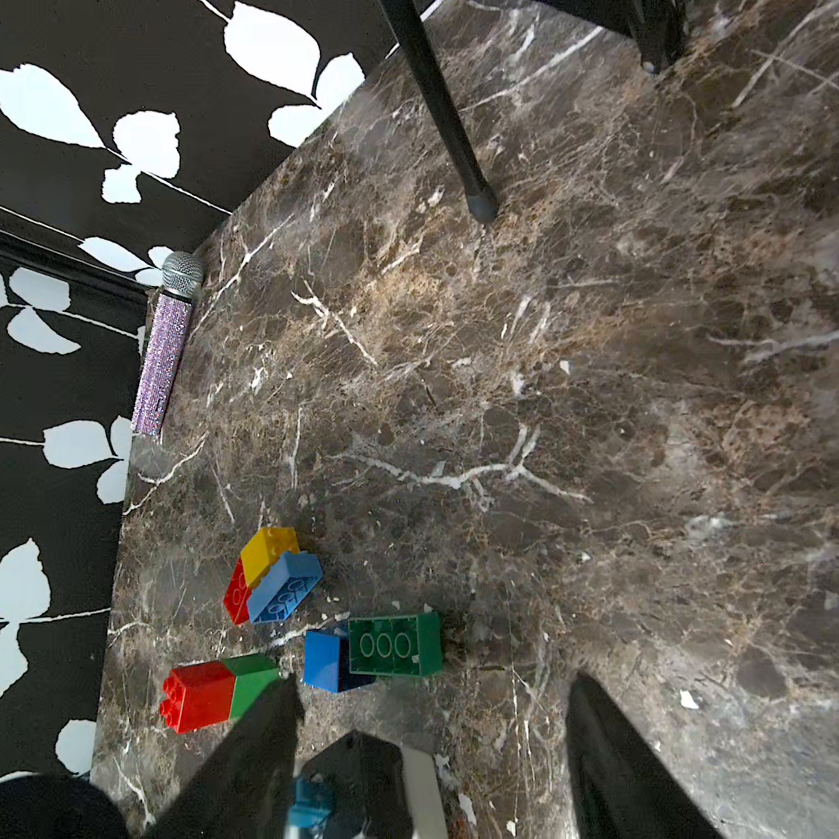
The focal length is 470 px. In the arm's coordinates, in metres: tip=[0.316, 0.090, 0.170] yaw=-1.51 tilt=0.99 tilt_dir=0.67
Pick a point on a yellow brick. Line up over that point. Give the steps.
Yellow brick: pixel (270, 547)
Spot straight below the gripper: (664, 637)
Gap right in the picture ≈ -0.285 m
Gap up in the picture ≈ 0.046 m
Picture right, in the arm's axes = (cos(yaw), sin(yaw)) = (cos(-1.51), sin(-1.51)) = (0.061, -0.998)
Picture up, in the arm's axes = (-sin(yaw), cos(yaw)) = (0.998, 0.061)
Move = gap right × picture right + gap up × picture up = -0.285 × (0.061, -0.998) + 0.046 × (0.998, 0.061) = (0.029, 0.287) m
Target = tip + move = (0.316, 0.090) + (0.029, 0.287) = (0.345, 0.377) m
Length of the move = √(0.029² + 0.287²) = 0.288 m
Lined up to begin with (within 0.02 m)? 0.288 ≥ 0.02, so no
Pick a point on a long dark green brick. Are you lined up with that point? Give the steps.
Long dark green brick: pixel (396, 644)
Spot straight below the gripper: (664, 637)
Gap right in the picture ≈ -0.149 m
Gap up in the picture ≈ -0.013 m
Picture right, in the arm's axes = (cos(yaw), sin(yaw)) = (cos(-1.51), sin(-1.51)) = (0.061, -0.998)
Picture up, in the arm's axes = (-sin(yaw), cos(yaw)) = (0.998, 0.061)
Move = gap right × picture right + gap up × picture up = -0.149 × (0.061, -0.998) + (-0.013) × (0.998, 0.061) = (-0.022, 0.148) m
Target = tip + move = (0.316, 0.090) + (-0.022, 0.148) = (0.294, 0.238) m
Length of the move = √((-0.022)² + 0.148²) = 0.150 m
Lined up (within 0.02 m)? 0.150 ≥ 0.02, so no
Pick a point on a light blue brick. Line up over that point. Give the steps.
Light blue brick: pixel (284, 589)
Spot straight below the gripper: (664, 637)
Gap right in the picture ≈ -0.272 m
Gap up in the picture ≈ 0.016 m
Picture right, in the arm's axes = (cos(yaw), sin(yaw)) = (cos(-1.51), sin(-1.51)) = (0.061, -0.998)
Picture up, in the arm's axes = (-sin(yaw), cos(yaw)) = (0.998, 0.061)
Move = gap right × picture right + gap up × picture up = -0.272 × (0.061, -0.998) + 0.016 × (0.998, 0.061) = (-0.001, 0.272) m
Target = tip + move = (0.316, 0.090) + (-0.001, 0.272) = (0.315, 0.362) m
Length of the move = √((-0.001)² + 0.272²) = 0.272 m
Lined up to begin with (within 0.02 m)? 0.272 ≥ 0.02, so no
